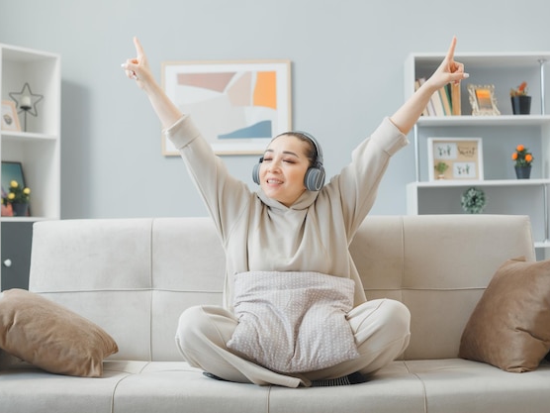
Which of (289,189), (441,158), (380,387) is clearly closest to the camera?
(380,387)

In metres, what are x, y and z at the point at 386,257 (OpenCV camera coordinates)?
(0.37, 0.17, 2.39)

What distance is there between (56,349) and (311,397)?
728mm

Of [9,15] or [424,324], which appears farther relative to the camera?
[9,15]

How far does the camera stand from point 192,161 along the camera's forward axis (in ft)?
7.20

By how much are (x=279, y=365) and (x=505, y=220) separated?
1.03 metres

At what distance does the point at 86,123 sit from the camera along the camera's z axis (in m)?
4.01

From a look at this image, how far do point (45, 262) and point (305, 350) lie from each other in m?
1.04

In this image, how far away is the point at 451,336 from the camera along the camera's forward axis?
7.68 feet

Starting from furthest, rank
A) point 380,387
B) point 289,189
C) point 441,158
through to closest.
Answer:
point 441,158 → point 289,189 → point 380,387

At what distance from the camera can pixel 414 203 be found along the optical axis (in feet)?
12.3

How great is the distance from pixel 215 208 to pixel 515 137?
2337 millimetres

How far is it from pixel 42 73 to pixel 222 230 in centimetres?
215

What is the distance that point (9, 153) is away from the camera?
3.91 meters

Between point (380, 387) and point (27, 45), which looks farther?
point (27, 45)

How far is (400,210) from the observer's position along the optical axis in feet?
12.9

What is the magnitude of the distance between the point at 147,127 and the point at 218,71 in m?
0.50

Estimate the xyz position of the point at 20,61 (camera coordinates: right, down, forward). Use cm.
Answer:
(-141, -80, 393)

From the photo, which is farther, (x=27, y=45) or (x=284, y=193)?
(x=27, y=45)

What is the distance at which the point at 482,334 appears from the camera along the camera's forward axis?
2.14 meters

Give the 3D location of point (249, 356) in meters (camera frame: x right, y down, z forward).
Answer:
(-0.07, 0.40, 1.90)

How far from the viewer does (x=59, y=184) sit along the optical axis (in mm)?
3891

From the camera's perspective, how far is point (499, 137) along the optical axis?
156 inches
